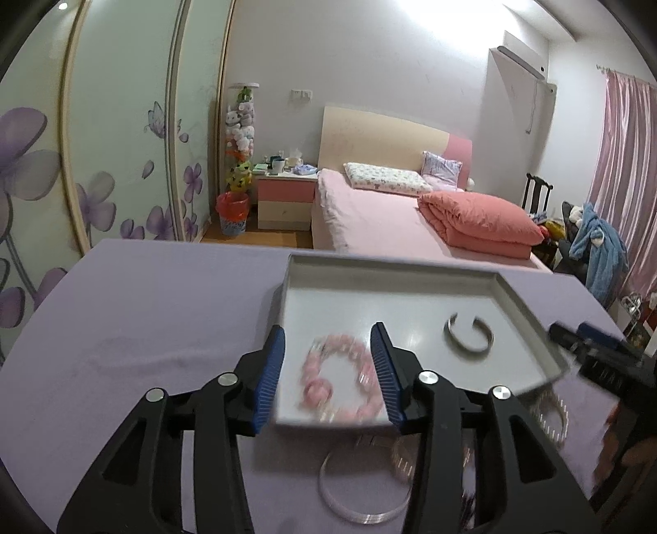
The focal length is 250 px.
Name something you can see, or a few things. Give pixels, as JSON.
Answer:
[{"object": "silver bangle", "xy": [361, 497]}]

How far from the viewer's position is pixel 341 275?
31.5 centimetres

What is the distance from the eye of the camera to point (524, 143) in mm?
1987

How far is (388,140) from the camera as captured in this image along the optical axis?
1918 millimetres

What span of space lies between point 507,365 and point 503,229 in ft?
3.852

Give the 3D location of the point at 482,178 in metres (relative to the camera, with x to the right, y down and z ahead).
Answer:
(1.638, -0.933, 2.210)

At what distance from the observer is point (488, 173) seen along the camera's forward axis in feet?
7.168

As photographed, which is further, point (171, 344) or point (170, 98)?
point (170, 98)

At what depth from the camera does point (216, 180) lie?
191.4 centimetres

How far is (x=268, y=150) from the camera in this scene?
1933mm

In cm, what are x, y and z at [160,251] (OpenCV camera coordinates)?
(-26.0, -2.4, 33.3)

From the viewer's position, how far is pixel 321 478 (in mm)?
131

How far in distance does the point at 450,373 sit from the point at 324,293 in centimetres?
17.0

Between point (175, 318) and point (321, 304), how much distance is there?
166mm

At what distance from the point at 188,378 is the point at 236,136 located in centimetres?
192.0

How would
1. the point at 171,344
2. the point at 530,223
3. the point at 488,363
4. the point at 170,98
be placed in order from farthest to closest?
the point at 530,223, the point at 170,98, the point at 488,363, the point at 171,344

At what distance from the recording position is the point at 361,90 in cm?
172.3

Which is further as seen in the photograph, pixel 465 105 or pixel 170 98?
pixel 465 105
